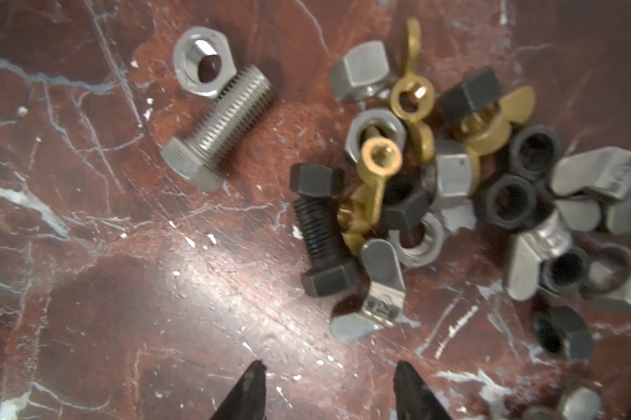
To aim at the black bolt located at (323, 239), where should the TCP go, across and up or down? Report lengths in mm. Reply in plain English.
Answer: 4 millimeters left and 32 millimeters up, then it's aligned.
To aim at the silver bolt located at (221, 125), where should the TCP go, across and up or down? Report lengths in mm. Reply in plain English.
Answer: 44 millimeters left and 73 millimeters up, then it's aligned.
To aim at the silver wing nut located at (379, 287), where should the TCP go, across and up or down? Report lengths in mm. Reply in plain English.
Answer: 21 millimeters right and 13 millimeters up, then it's aligned.
Report the distance the silver wing nut located at (379, 287) lies ahead of the fingertips along the gripper's heading. Report lengths in mm. Reply in plain English.
Answer: Close to 29 millimeters.
How far is the black bolt located at (323, 239) from me, looking through this camera? Report lengths in mm. Reply in plain English.
Answer: About 111 millimeters.
Going 97 millimeters along the direction the fingers point: short of the silver bolt located at (221, 125) still?
Answer: no
